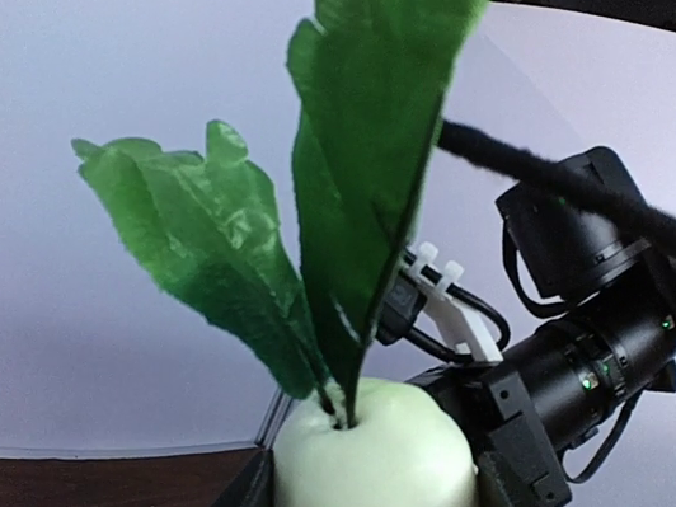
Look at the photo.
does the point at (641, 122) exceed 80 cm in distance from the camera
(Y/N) N
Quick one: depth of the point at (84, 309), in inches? ~17.7 in
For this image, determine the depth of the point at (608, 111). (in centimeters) ~52.9 cm
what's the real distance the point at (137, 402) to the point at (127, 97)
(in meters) ~0.401 m
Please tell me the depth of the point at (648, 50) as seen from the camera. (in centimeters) ~49.0 cm
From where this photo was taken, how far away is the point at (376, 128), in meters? ~0.060 m
